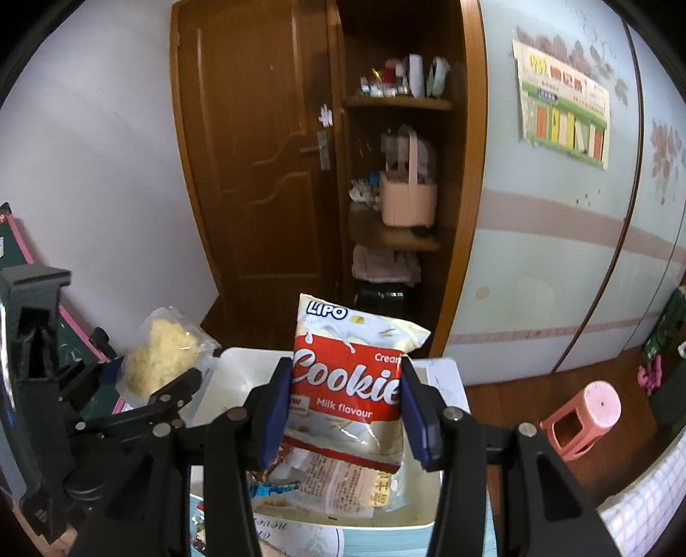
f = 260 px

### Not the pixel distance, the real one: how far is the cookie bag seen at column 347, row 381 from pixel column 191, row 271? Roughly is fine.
59 in

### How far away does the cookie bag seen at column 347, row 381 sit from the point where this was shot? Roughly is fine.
4 in

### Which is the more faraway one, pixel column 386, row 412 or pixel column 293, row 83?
Pixel column 293, row 83

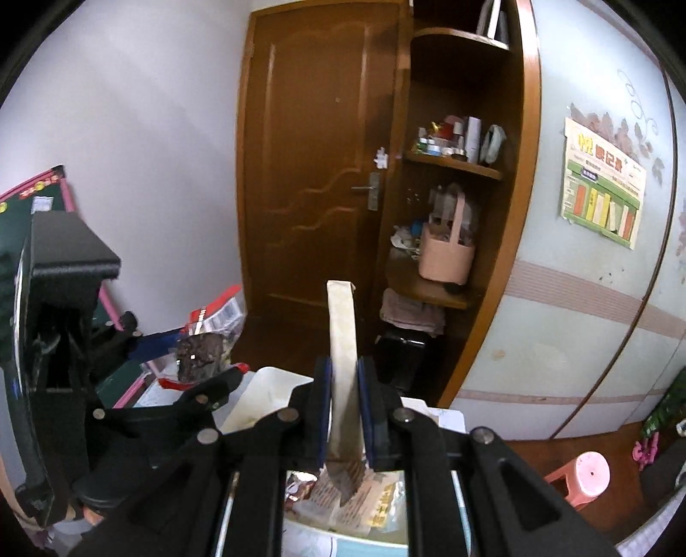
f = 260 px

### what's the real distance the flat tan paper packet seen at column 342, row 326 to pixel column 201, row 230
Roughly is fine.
51 in

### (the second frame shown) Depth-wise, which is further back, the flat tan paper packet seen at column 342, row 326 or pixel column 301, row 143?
Pixel column 301, row 143

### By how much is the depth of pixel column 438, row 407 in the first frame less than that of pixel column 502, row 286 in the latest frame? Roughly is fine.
22 in

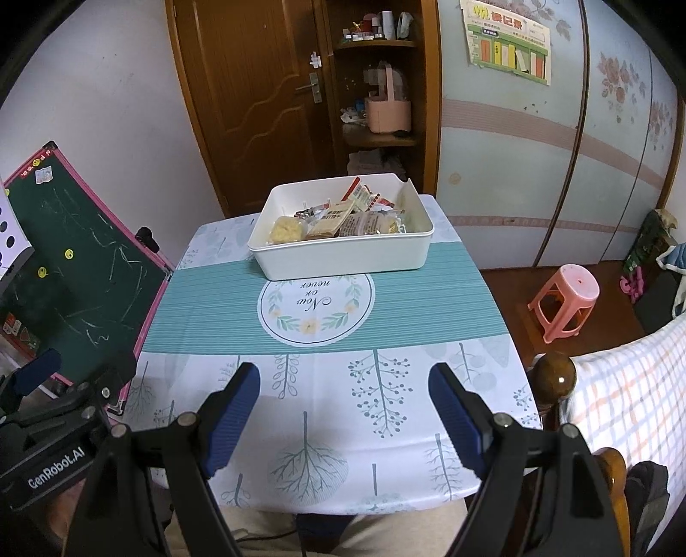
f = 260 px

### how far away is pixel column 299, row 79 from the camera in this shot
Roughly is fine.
42 in

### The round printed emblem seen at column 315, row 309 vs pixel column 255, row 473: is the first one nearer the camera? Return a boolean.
False

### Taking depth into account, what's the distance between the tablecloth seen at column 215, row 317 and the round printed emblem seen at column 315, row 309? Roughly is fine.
7 in

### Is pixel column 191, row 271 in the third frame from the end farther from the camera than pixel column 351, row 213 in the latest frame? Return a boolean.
True

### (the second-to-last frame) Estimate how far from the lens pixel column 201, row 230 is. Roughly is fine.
46 in

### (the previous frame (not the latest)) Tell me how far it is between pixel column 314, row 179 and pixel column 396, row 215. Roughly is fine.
18 in

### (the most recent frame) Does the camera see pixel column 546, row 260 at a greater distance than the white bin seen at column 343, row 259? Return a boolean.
True

